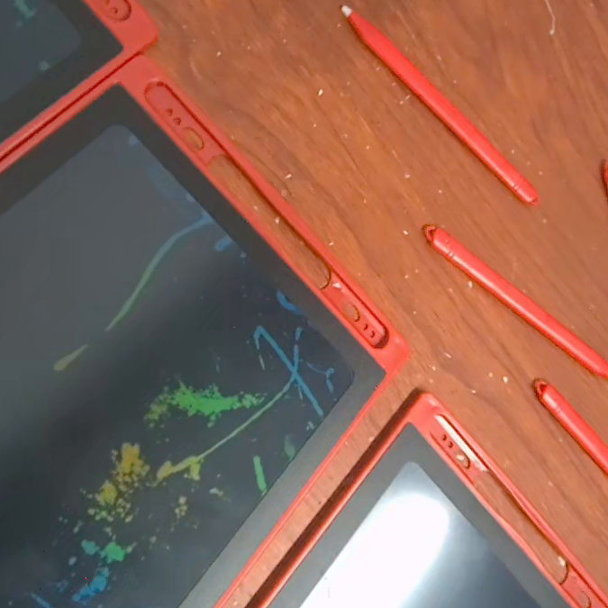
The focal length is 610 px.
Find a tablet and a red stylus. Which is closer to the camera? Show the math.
Tablet: pixel (22, 447), depth ≈ 18.3 cm
Red stylus: pixel (370, 34), depth ≈ 25.2 cm
Compare the depths: 18.3 < 25.2
Closer to the camera: tablet
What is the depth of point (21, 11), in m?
0.199
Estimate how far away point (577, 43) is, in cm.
30.1
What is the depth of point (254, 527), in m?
0.207
